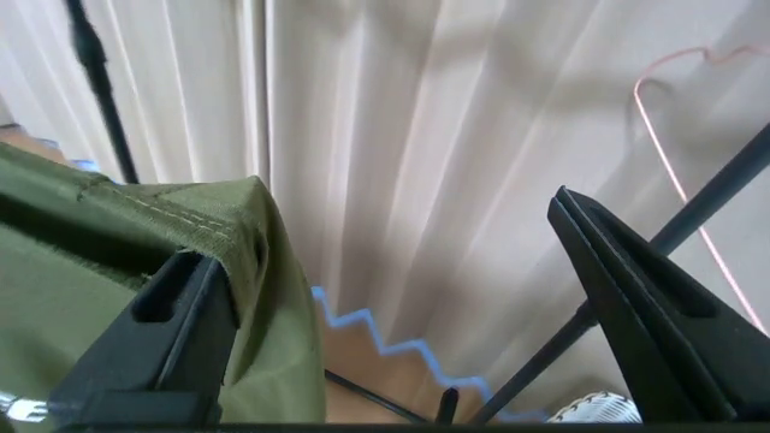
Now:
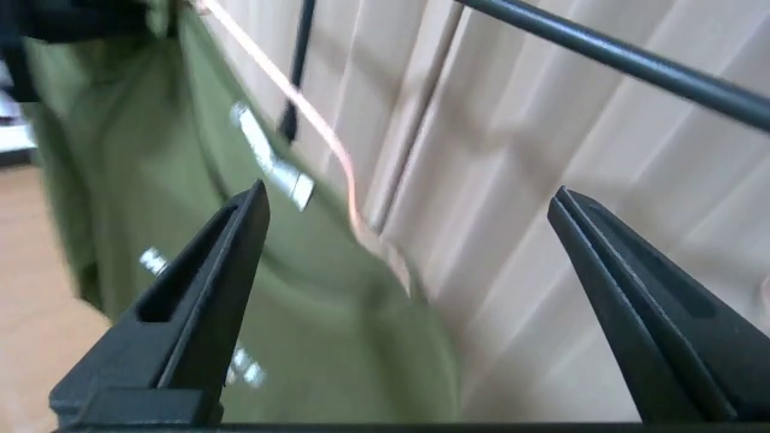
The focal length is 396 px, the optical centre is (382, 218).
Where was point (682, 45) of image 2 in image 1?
out of view
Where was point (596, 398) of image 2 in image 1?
[504, 253]
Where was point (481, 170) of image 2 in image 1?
[331, 46]
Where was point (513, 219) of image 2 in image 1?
[381, 95]
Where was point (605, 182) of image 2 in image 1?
[461, 23]
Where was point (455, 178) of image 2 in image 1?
[307, 65]
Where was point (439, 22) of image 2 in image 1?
out of view
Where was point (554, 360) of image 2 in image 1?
[459, 230]
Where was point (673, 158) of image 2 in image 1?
out of view
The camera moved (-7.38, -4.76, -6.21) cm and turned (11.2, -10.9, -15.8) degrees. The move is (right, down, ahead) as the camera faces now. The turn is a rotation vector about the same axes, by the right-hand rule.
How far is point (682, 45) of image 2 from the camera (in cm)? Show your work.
Match in image 1: out of view, so can't triangulate
Estimated depth ≈ 45.5 cm
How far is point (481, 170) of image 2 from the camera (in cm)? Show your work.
Match in image 1: (331, 46)
Lens distortion: small
Without the rotation = (331, 46) rotated by (-11.2, 10.9, 15.8) degrees = (442, 134)
Disparity in x = 442 - 481 = -39 px
Pixels from centre = 442 - 382 = 60 px
Depth = (focal length * move right - pixels from centre * move ahead) / disparity = (396 * (-7.38) - 60 * (-6.21)) / (-39) = (-2922.48 - (-372.6)) / (-39) = -2549.88 / (-39) = 65.4 cm
